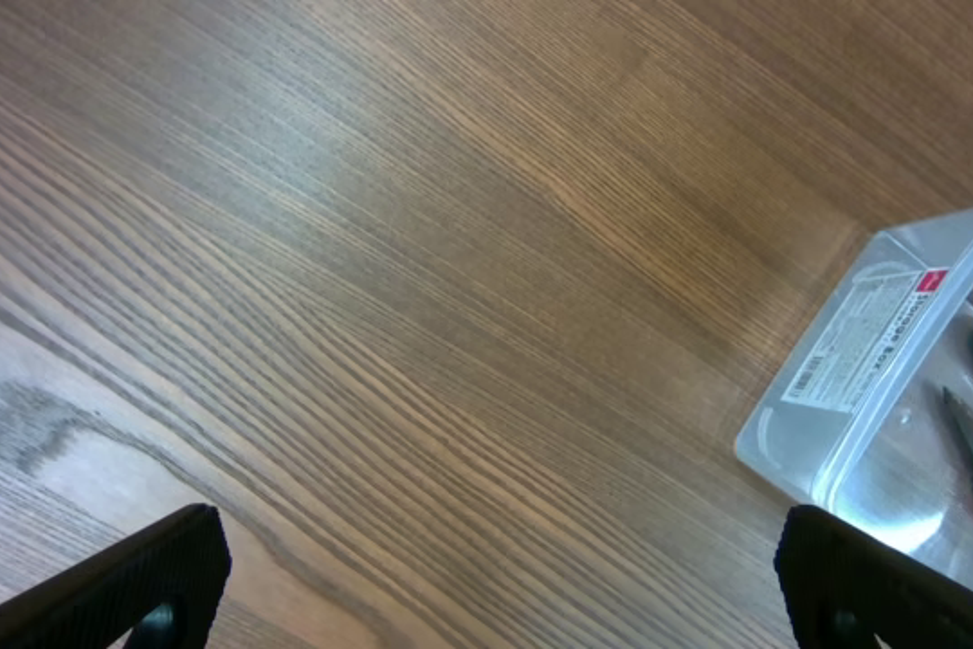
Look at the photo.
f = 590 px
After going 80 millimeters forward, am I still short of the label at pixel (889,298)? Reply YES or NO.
YES
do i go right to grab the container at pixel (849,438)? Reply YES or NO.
YES
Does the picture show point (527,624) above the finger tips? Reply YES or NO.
NO
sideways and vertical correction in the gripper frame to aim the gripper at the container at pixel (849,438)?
Right: 136 millimeters, down: 68 millimeters
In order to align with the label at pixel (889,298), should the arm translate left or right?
Right
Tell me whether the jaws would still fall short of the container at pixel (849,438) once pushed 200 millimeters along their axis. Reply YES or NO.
NO
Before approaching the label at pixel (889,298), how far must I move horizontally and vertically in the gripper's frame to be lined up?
Right: 184 millimeters, down: 38 millimeters
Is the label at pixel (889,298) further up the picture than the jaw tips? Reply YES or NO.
YES
